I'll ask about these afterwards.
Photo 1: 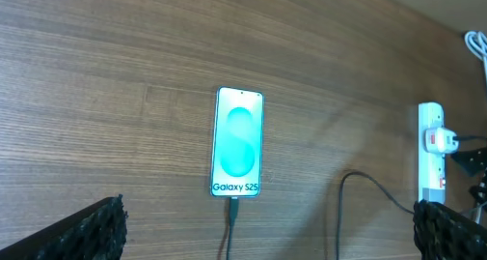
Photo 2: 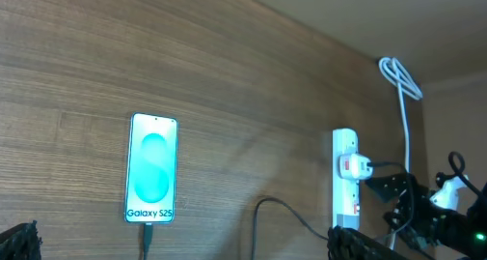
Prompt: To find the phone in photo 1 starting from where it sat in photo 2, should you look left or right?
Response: right

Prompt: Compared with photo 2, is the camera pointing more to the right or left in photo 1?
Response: left

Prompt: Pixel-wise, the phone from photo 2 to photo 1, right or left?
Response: right

